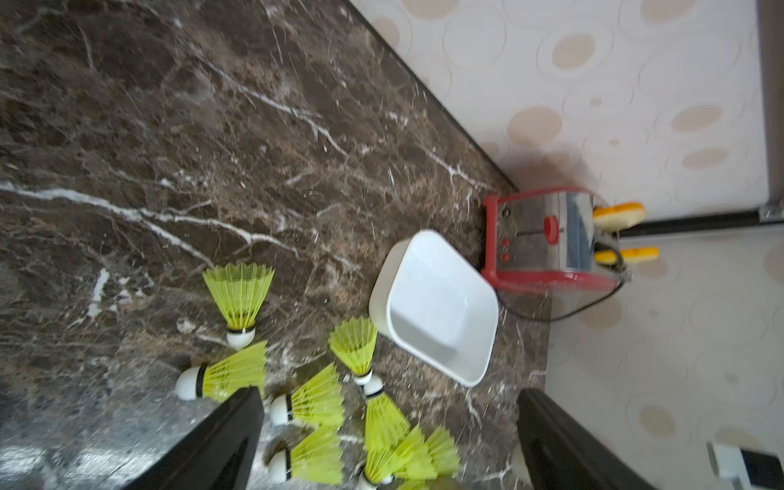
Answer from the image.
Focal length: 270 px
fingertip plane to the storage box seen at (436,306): 33.1cm
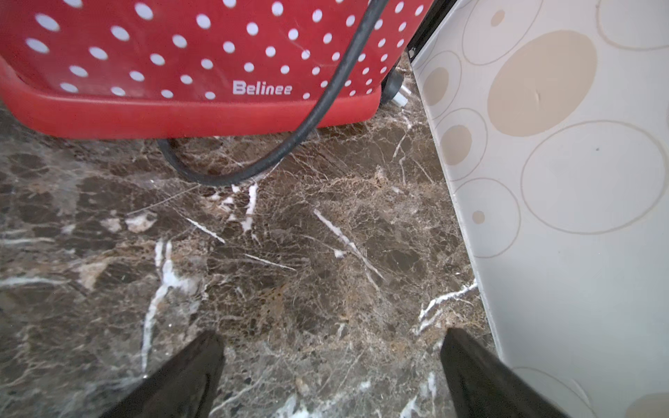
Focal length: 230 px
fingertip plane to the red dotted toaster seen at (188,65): 9.5cm
